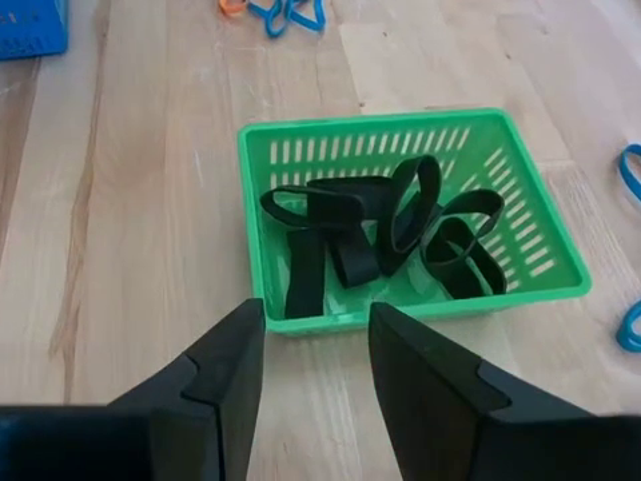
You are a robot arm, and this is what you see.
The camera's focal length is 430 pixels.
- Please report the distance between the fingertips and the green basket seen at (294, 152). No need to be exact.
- 15 centimeters
